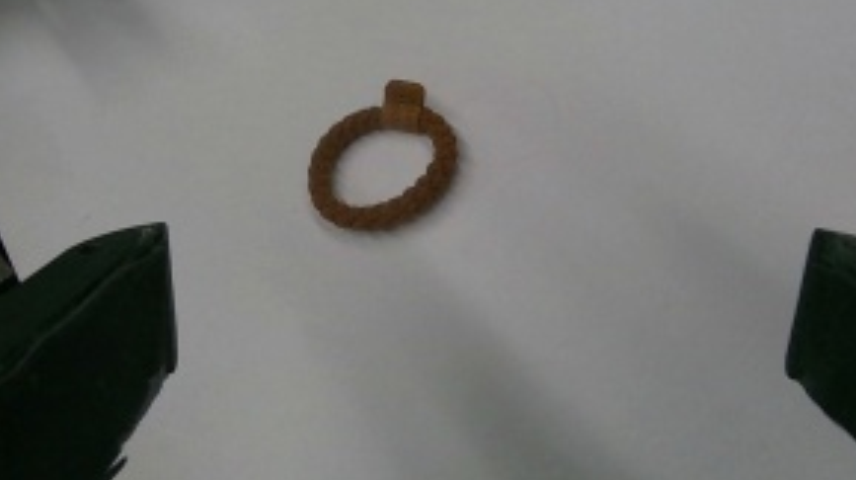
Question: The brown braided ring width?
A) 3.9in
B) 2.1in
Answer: B

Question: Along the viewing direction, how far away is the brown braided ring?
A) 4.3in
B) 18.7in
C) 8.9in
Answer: C

